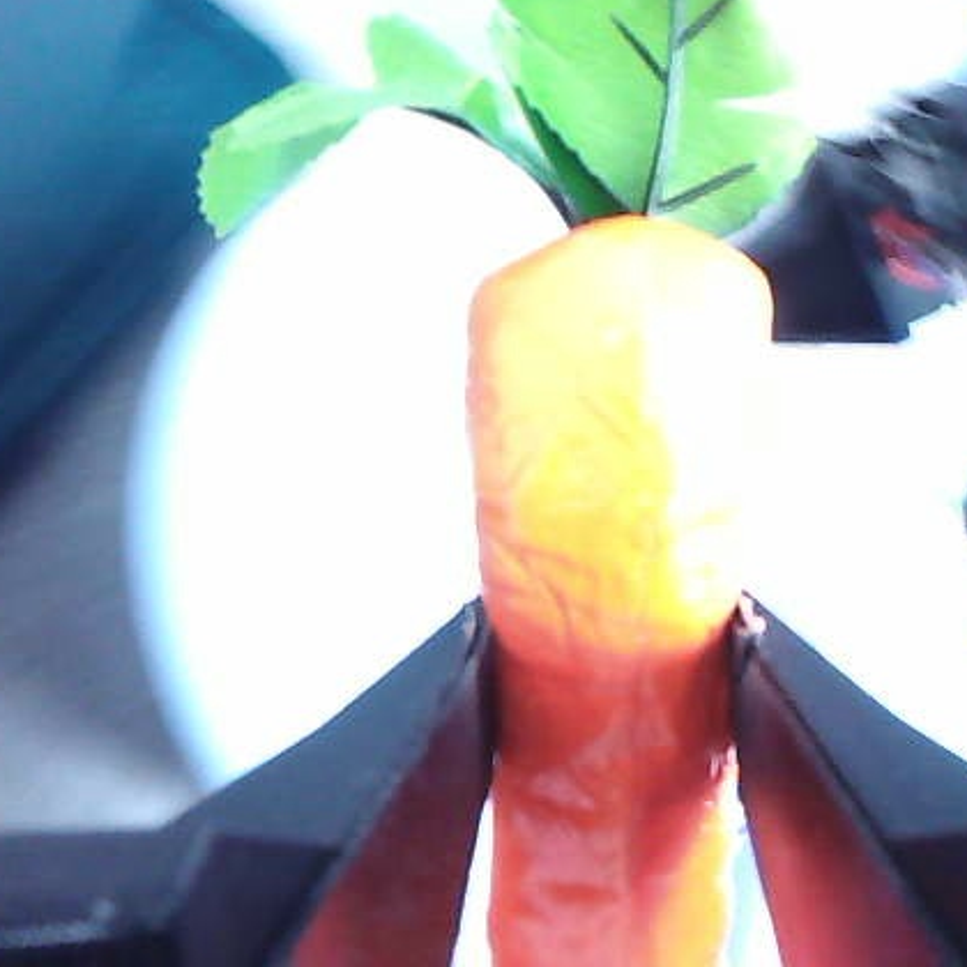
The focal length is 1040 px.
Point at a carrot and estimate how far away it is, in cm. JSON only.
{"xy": [618, 344], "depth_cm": 10.5}
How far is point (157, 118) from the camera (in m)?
0.35
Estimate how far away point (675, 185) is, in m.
0.12
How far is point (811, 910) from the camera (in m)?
0.10
